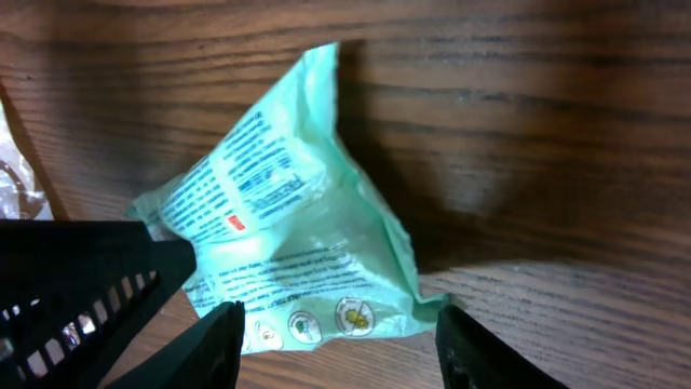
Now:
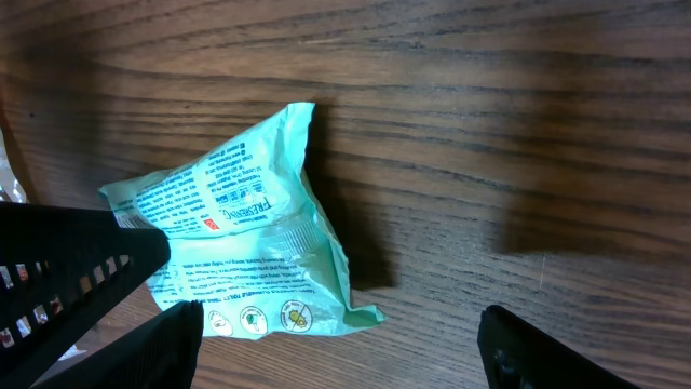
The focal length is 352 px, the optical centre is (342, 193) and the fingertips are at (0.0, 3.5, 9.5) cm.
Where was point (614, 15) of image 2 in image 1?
out of view
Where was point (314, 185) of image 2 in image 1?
[352, 146]
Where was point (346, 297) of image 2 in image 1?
[412, 285]
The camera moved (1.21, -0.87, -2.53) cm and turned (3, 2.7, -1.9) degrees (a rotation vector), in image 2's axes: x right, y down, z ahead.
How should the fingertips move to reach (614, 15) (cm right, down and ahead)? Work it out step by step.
Same point in image 1: out of view, so can't triangulate
Estimated depth ≈ 7.8 cm
Right of the camera = (x - centre x) * depth / focal length = (614 - 342) * 7.8 / 352 = 6.0 cm
Down from the camera = (y - centre y) * depth / focal length = (15 - 193) * 7.8 / 352 = -3.9 cm
From the fingertips = (right, down, depth) - fingertips = (6.0, -3.9, 7.8) - (0.0, 3.5, 9.5) = (6.0, -7.4, -1.7) cm
Between the fingers? no
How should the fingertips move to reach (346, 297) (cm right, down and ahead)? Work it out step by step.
Same point in image 1: (412, 285)
Lens distortion: small
With the camera's turn undone = (412, 285) rotated by (-3, -2.7, 1.9) degrees = (392, 306)
Shift in x = 392 - 346 = 46 px
Pixels from centre = 392 - 342 = 50 px
Depth = (focal length * move right - pixels from centre * move ahead) / shift = (352 * 1.21 - 50 * (-2.53)) / 46 = (425.92 - (-126.5)) / 46 = 552.42 / 46 = 12.0 cm
Right of the camera = (x - centre x) * depth / focal length = (346 - 342) * 12.0 / 352 = 0.1 cm
Down from the camera = (y - centre y) * depth / focal length = (297 - 193) * 12.0 / 352 = 3.5 cm
From the fingertips = (right, down, depth) - fingertips = (0.1, 3.5, 12.0) - (0.0, 3.5, 9.5) = (0.1, 0.0, 2.5) cm
Between the fingers? no
